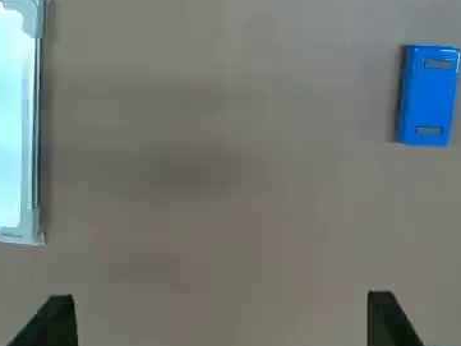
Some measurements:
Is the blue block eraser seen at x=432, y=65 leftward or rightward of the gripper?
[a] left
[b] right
b

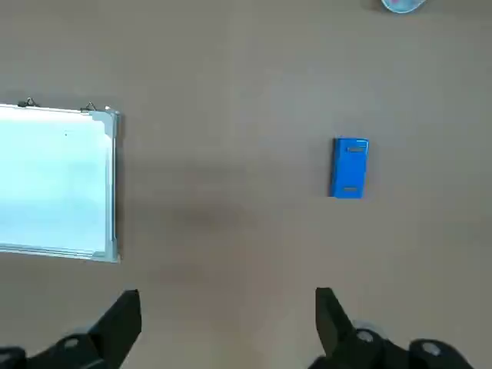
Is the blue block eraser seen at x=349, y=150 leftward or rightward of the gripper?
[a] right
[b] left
a

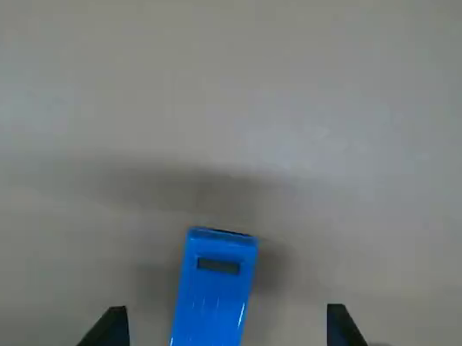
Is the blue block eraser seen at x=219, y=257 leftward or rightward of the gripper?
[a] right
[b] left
b

